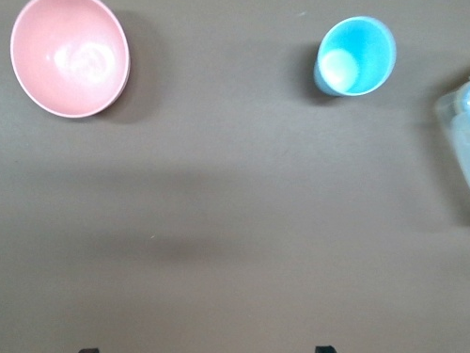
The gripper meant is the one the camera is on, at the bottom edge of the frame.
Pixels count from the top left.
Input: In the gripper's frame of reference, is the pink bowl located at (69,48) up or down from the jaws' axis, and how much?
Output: up 23.3 cm
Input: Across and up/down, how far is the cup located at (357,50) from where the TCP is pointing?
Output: right 15.8 cm, up 22.5 cm
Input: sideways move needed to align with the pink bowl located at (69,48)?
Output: left 18.6 cm
